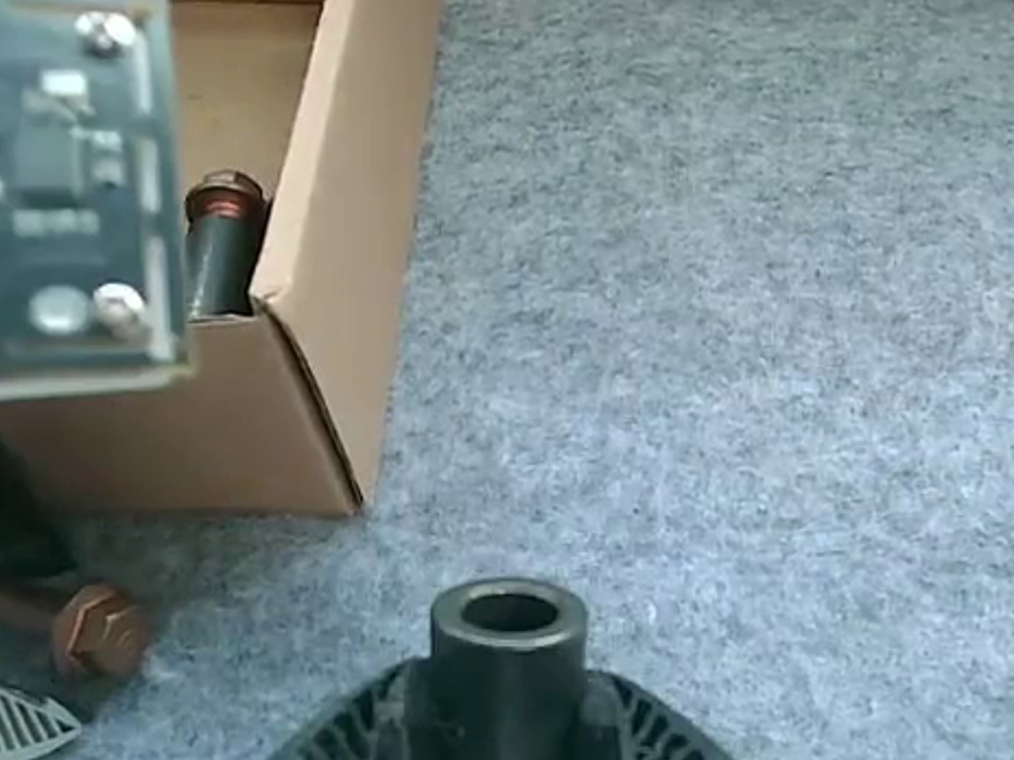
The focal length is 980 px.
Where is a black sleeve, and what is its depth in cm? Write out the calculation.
Pixel: (503, 758)
Opposite edges: (417, 732), (578, 741)
Span in the image = √((578 - 417)² + (741 - 732)²) = 161 px
Real span ≈ 2.0 cm
Depth = focal length · real span / span in the image = 980 · 2.0 / 161 = 12.2 cm
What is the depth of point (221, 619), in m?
0.199
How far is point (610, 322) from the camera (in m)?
0.232
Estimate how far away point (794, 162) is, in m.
0.259
